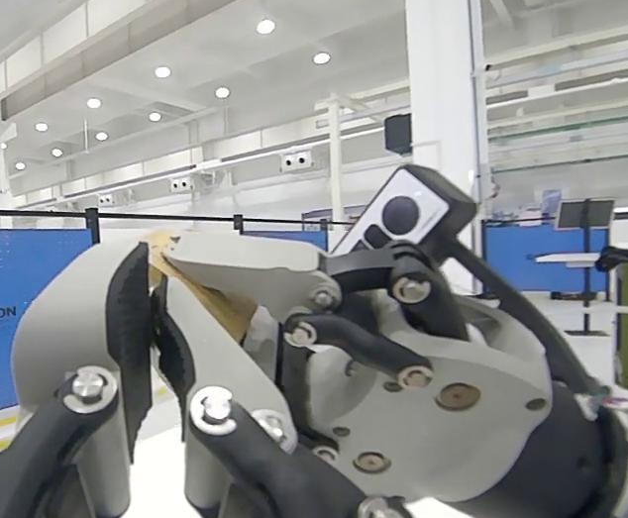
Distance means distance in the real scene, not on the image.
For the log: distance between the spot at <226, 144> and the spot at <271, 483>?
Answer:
289.6 in
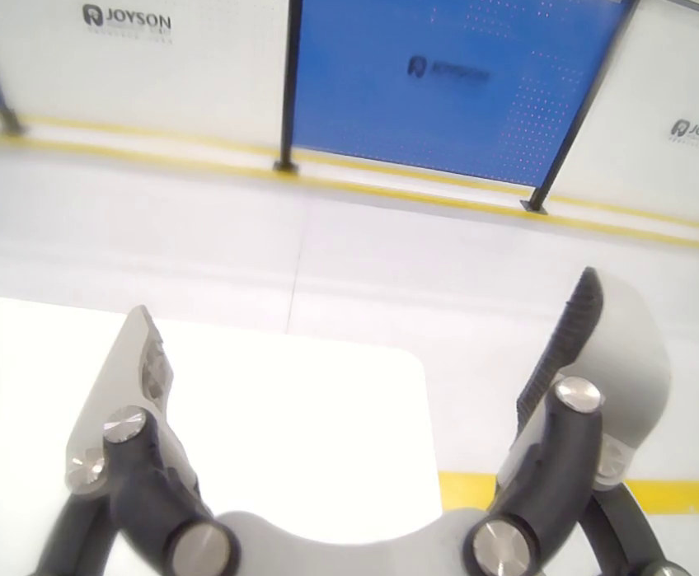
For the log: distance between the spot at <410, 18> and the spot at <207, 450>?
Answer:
75.9 in
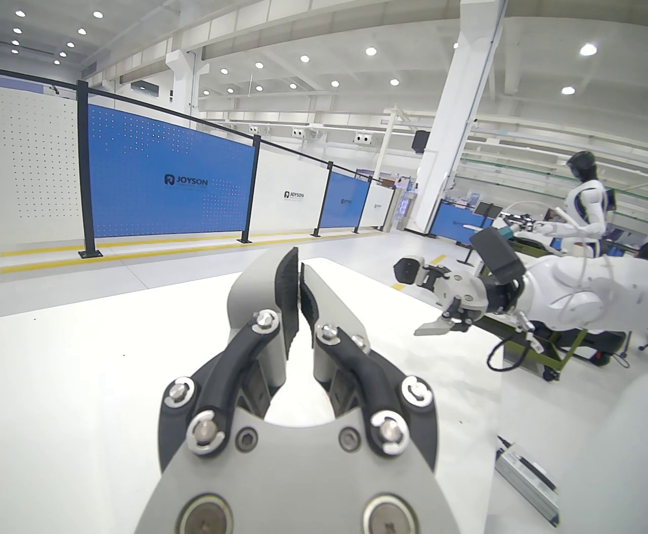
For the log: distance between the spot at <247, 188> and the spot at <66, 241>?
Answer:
63.4 in
